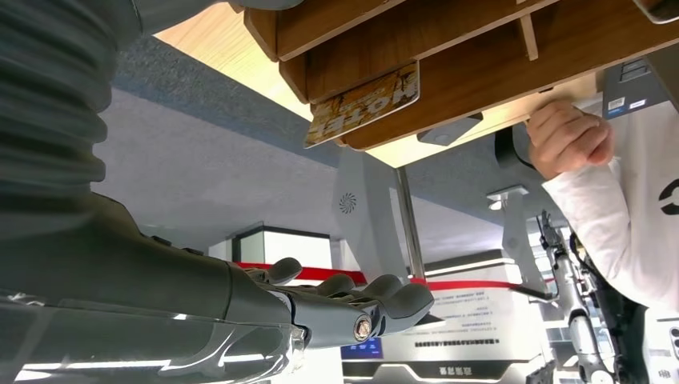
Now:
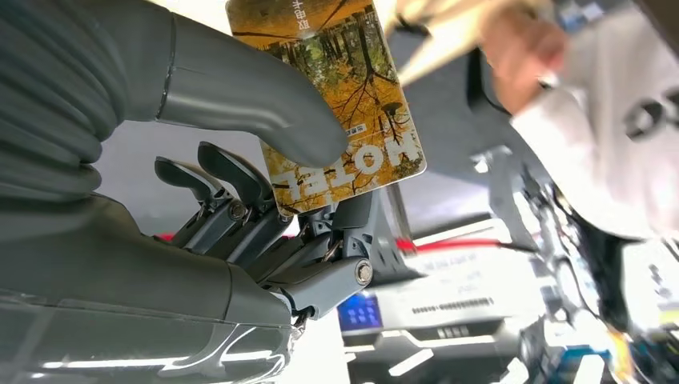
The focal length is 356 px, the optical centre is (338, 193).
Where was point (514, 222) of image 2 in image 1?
[527, 264]
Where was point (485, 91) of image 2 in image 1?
[515, 147]
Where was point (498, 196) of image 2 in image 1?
[512, 236]
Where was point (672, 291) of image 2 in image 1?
out of view
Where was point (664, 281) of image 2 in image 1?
out of view
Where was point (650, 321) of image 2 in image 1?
out of view
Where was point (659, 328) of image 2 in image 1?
out of view
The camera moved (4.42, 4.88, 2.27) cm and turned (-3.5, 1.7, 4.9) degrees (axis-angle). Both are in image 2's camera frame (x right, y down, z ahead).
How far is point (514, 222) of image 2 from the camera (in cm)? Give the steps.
Same point in image 1: (527, 264)
Lens distortion: small
With the camera's turn undone = (527, 264) rotated by (3.5, -1.7, -4.9) degrees = (516, 225)
Shift in y = 225 - 222 = 3 px, too small to triangulate
Depth by eye ≈ 341.8 cm
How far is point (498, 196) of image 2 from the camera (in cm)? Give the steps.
Same point in image 1: (512, 236)
Lens distortion: small
With the camera's turn undone = (512, 236) rotated by (3.5, -1.7, -4.9) degrees = (500, 199)
Shift in y = 199 - 196 = 3 px, too small to triangulate
Depth by eye ≈ 350.5 cm
